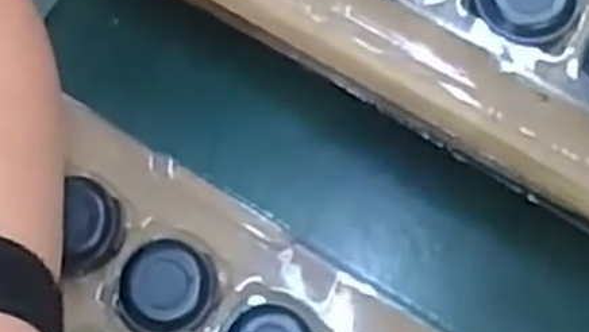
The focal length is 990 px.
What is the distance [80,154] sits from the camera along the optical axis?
317 mm

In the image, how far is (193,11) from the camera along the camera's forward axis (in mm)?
346

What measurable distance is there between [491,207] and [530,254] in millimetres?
19

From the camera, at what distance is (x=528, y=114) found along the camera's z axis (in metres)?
0.279

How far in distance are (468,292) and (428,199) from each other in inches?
1.28

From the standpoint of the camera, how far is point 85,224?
31.1 cm

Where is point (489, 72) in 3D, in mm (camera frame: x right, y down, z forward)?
(55, -27, 279)

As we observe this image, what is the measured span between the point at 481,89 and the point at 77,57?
0.458 ft

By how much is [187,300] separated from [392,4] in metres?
0.108

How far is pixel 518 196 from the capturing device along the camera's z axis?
1.081 feet

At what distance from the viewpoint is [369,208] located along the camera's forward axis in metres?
0.329

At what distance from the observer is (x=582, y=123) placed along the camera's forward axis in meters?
0.276

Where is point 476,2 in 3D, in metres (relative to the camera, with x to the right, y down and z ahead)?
(0.052, -0.047, 0.282)

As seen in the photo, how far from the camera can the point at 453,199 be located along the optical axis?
0.331 meters

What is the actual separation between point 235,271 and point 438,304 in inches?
2.56

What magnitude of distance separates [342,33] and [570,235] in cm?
10.5

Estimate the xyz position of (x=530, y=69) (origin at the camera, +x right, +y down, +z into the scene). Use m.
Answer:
(0.066, -0.027, 0.276)

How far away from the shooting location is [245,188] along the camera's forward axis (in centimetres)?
32.9
